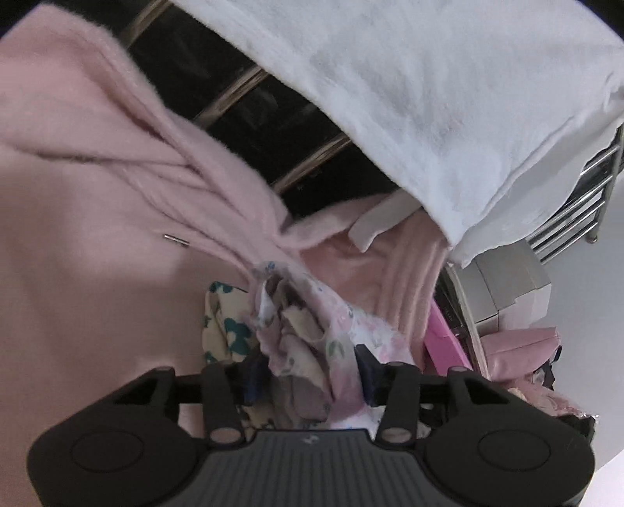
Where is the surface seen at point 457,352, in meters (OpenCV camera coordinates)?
(0.188, 0.089, 0.333)

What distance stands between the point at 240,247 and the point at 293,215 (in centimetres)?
13.8

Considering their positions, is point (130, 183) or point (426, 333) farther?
point (426, 333)

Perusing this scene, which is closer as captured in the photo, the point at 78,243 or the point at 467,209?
the point at 78,243

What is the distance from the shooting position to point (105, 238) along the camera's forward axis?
0.126 meters

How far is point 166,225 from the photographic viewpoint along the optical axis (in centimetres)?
17.5

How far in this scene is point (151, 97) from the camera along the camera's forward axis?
16.5 centimetres

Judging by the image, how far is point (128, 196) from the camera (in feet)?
0.492

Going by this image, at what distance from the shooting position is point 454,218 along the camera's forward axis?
28.0 cm

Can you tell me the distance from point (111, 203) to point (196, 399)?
125mm

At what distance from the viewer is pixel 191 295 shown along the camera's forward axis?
0.173 meters

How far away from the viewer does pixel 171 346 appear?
0.465ft

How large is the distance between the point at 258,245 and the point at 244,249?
0.064ft

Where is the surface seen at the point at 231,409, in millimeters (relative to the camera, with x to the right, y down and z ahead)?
(-21, 34, 70)

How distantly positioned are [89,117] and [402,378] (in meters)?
0.228

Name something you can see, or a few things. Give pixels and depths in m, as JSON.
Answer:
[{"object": "bunched floral garment", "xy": [312, 343], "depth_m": 0.118}, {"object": "pink hoodie", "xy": [78, 233], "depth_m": 0.110}]

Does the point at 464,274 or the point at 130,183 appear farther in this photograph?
the point at 464,274

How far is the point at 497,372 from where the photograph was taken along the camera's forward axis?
1.264ft
